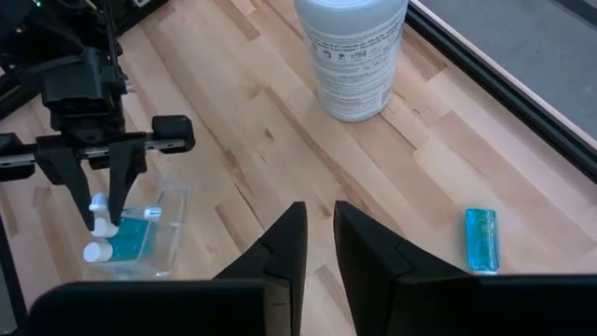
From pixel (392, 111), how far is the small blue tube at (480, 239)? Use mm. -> Somewhere around 201 mm.
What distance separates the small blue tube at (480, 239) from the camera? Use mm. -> About 348 mm.
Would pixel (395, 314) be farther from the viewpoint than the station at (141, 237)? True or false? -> false
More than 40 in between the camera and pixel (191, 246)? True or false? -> false
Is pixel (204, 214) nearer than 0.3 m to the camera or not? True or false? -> false
